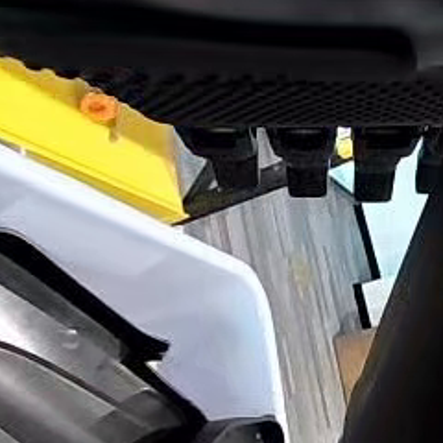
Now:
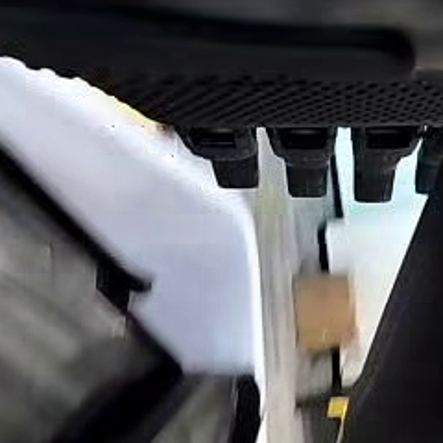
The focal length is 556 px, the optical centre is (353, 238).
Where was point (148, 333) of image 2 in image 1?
[170, 388]
